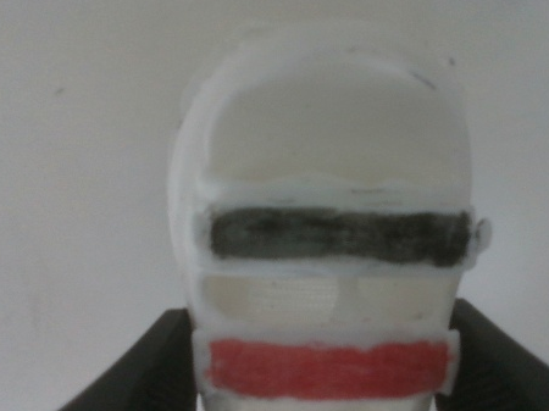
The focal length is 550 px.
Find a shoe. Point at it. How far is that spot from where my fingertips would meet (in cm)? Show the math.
Where the fingertips would meet: at (324, 346), depth ≈ 11.9 cm
Shoe: at (326, 175), depth ≈ 8.8 cm
Ahead = object depth − fingertip depth = 8.8 − 11.9 = -3.1 cm
Right of the fingertips ≈ -0.1 cm
Down from the fingertips ≈ -3.5 cm
Distance = √(ahead² + right² + down²) = √((-3.1)² + (-0.1)² + (-3.5)²) = 4.7 cm
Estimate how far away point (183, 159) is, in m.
0.10
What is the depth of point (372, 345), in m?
0.09
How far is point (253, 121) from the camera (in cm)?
8.9
